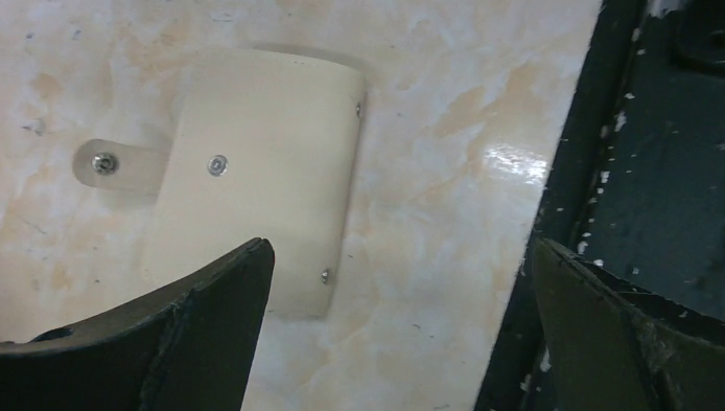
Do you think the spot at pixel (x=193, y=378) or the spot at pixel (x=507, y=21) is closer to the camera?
spot at pixel (x=193, y=378)
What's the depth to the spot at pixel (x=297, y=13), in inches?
9.0
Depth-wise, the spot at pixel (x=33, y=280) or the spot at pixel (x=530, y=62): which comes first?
spot at pixel (x=530, y=62)
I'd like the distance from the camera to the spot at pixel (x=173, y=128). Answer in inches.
9.4
